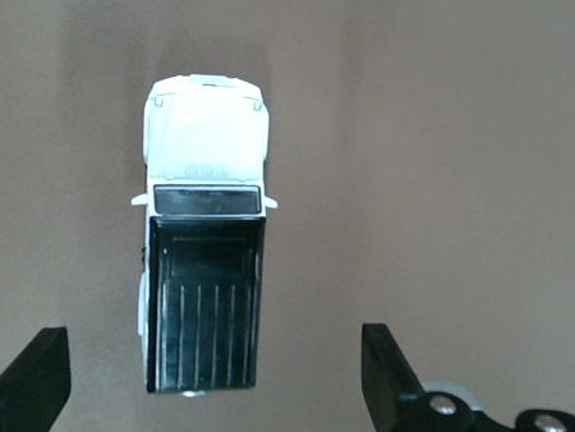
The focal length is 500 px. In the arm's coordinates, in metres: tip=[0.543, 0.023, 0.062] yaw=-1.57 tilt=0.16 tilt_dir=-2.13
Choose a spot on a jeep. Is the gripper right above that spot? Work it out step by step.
Jeep: pixel (203, 260)
Going straight down, the gripper lands at: (213, 302)
Error right in the image ≈ -0.003 m
Error up in the image ≈ 0.017 m
Image right, in the arm's axes = (cos(yaw), sin(yaw)) = (cos(-1.57), sin(-1.57)) = (0.001, -1.000)
Image up, in the arm's axes = (-sin(yaw), cos(yaw)) = (1.000, 0.001)
Move = error right × image right + error up × image up = -0.003 × (0.001, -1.000) + 0.017 × (1.000, 0.001) = (0.017, 0.003) m
Goal = tip + move = (0.543, 0.023) + (0.017, 0.003) = (0.560, 0.026) m
Distance to move = √(0.017² + 0.003²) = 0.017 m
Lined up (within 0.02 m)? 0.017 < 0.02, so yes
